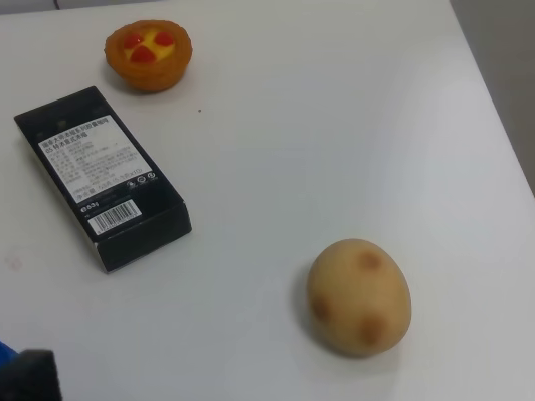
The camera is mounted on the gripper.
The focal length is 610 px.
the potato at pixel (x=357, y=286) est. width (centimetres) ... 6.2
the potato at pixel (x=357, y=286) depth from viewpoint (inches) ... 14.4
